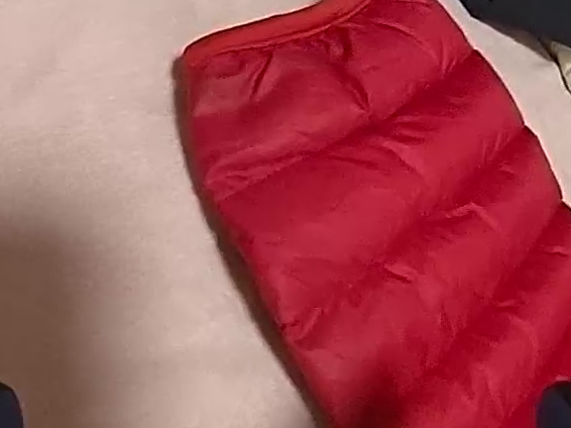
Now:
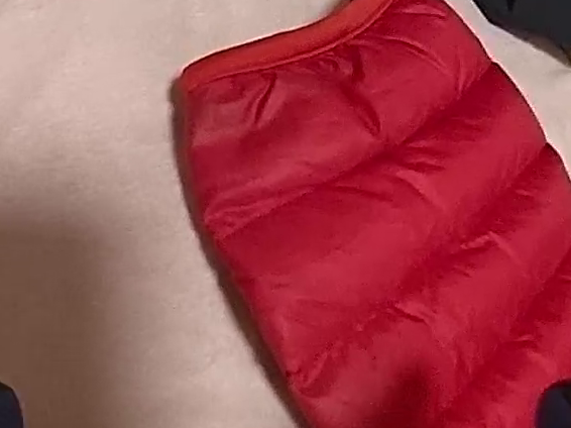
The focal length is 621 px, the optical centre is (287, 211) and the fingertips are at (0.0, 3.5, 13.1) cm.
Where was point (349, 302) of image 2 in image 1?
[340, 261]
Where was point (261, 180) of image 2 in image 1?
[259, 146]
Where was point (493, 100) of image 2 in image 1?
[475, 81]
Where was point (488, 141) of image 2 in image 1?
[470, 118]
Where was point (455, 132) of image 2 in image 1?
[438, 109]
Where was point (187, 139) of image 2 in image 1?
[189, 110]
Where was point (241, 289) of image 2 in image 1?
[240, 248]
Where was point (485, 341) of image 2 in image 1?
[469, 304]
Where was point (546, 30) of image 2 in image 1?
[526, 24]
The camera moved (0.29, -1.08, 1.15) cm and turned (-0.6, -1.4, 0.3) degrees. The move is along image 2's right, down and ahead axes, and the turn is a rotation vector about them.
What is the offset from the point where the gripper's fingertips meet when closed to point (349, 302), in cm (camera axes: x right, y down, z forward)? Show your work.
Same point in image 1: (340, 261)
Lens distortion: small
With the camera's turn undone = (340, 261) rotated by (0.6, 1.4, -0.3) degrees = (356, 254)
Parallax in y = 254 − 302 = -48 px
Pixels from centre = 254 − 211 = 43 px
Depth = (focal length × move down − pixels from centre × move ahead) / parallax = (621 × (-1.08) − 43 × 1.15) / (-48) = (-670.68 − 49.45) / (-48) = -720.13 / (-48) = 15.0 cm
Right of the camera = (x − centre x) × depth / focal length = (349 − 287) × 15.0 / 621 = 1.5 cm
Down from the camera = (y − centre y) × depth / focal length = (302 − 211) × 15.0 / 621 = 2.2 cm
Offset = (right, down, depth) − fingertips = (1.5, 2.2, 15.0) − (0.0, 3.5, 13.1) = (1.5, -1.3, 1.9) cm
Between the fingers? no
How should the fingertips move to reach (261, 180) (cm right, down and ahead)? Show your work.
Same point in image 1: (259, 146)
Lens distortion: small
With the camera's turn undone = (259, 146) rotated by (0.6, 1.4, -0.3) degrees = (274, 140)
Parallax in y = 140 − 180 = -40 px
Pixels from centre = 140 − 211 = -71 px
Depth = (focal length × move down − pixels from centre × move ahead) / parallax = (621 × (-1.08) − (-71) × 1.15) / (-40) = (-670.68 − (-81.65)) / (-40) = -589.03 / (-40) = 14.7 cm
Right of the camera = (x − centre x) × depth / focal length = (261 − 287) × 14.7 / 621 = -0.6 cm
Down from the camera = (y − centre y) × depth / focal length = (180 − 211) × 14.7 / 621 = -0.7 cm
Offset = (right, down, depth) − fingertips = (-0.6, -0.7, 14.7) − (0.0, 3.5, 13.1) = (-0.6, -4.2, 1.6) cm
Between the fingers? no
